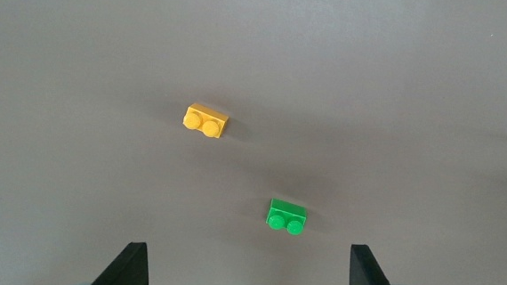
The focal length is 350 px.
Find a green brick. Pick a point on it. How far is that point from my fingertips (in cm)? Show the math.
Where the fingertips would meet: pixel (250, 252), depth ≈ 16.4 cm
Green brick: pixel (288, 215), depth ≈ 58.0 cm
Ahead = object depth - fingertip depth = 58.0 - 16.4 = 41.6 cm
Right of the fingertips ≈ 3.8 cm
Down from the fingertips ≈ 9.5 cm
Distance = √(ahead² + right² + down²) = √(41.6² + 3.8² + 9.5²) = 42.8 cm
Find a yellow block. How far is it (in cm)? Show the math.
Position in the image: (203, 118)
Edges: (187, 113), (223, 129)
Span in the image = √((223 - 187)² + (129 - 113)²) = 39 px
Actual span ≈ 6.2 cm
Distance = focal length × actual span / span in the image = 350 × 6.2 / 39 = 55.6 cm
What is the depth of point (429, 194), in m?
0.605
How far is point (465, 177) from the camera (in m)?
0.596
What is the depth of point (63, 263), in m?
0.664
